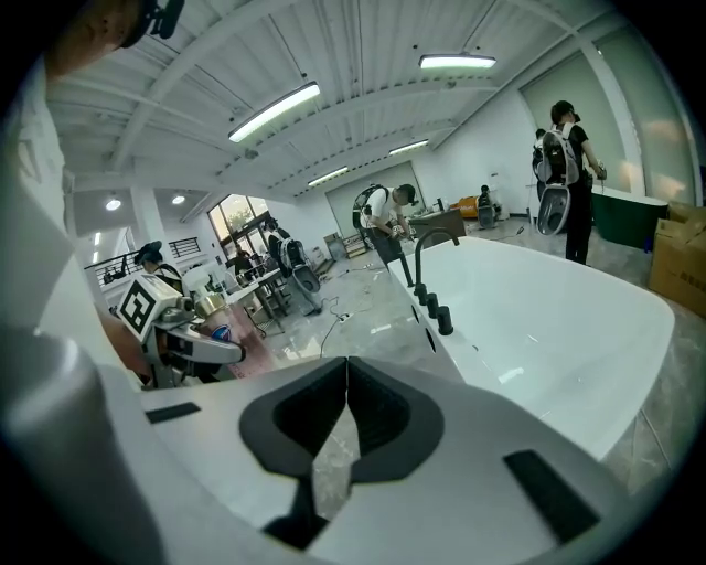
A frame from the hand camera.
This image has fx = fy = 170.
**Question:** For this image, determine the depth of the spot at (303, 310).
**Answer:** Approximately 2.44 meters.

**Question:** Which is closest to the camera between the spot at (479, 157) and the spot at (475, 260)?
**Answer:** The spot at (475, 260).

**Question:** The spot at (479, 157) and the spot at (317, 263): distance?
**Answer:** Approximately 5.60 meters.

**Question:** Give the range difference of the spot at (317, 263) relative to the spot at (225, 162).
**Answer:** Approximately 3.17 meters.

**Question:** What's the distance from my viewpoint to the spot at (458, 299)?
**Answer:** Approximately 1.27 meters.

